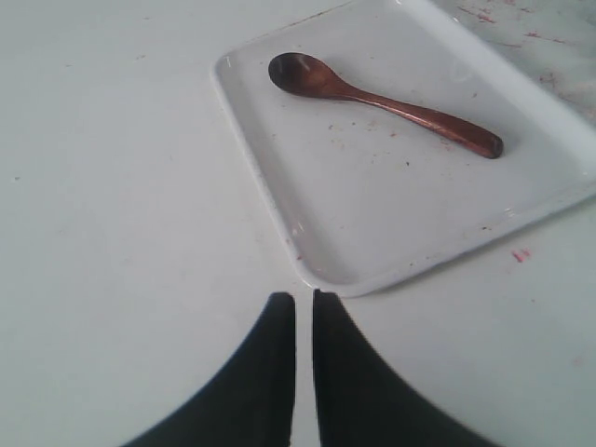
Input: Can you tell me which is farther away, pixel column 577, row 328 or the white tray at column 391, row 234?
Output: the white tray at column 391, row 234
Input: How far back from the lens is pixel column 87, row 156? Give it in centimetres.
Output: 43.8 centimetres
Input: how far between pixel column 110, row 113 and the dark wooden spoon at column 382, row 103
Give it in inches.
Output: 10.8 inches
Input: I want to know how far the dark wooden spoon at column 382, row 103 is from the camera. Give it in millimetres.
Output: 417 millimetres
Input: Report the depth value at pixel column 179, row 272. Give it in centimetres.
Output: 34.4 centimetres
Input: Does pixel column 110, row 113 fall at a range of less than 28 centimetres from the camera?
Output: no
